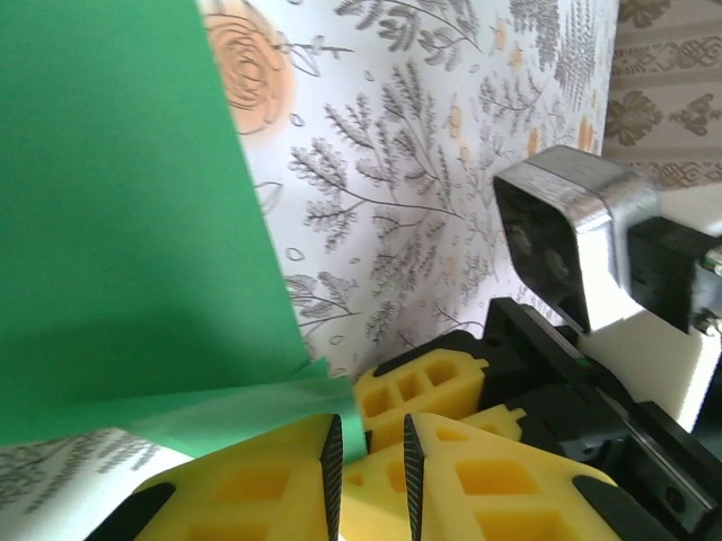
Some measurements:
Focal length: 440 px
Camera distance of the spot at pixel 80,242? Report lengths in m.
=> 0.080 m.
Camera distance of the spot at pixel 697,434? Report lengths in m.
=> 0.139 m.
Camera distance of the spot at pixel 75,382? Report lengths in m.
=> 0.082 m.
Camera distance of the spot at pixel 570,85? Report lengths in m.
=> 0.367 m.
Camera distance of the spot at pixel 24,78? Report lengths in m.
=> 0.070 m.
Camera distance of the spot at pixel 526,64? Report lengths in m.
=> 0.268 m.
